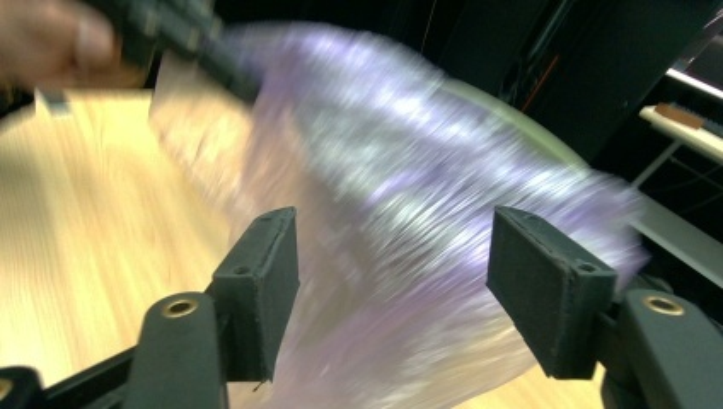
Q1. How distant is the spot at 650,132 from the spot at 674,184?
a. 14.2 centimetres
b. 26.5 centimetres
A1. b. 26.5 centimetres

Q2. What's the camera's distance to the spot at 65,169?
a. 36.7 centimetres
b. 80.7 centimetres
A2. a. 36.7 centimetres

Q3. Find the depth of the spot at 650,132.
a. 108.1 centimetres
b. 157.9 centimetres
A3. b. 157.9 centimetres

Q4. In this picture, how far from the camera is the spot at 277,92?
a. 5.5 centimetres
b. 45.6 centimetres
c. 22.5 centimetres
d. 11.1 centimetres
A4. c. 22.5 centimetres

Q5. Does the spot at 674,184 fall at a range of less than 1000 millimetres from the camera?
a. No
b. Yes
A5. a. No

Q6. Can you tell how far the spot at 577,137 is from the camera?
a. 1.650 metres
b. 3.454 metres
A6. a. 1.650 metres

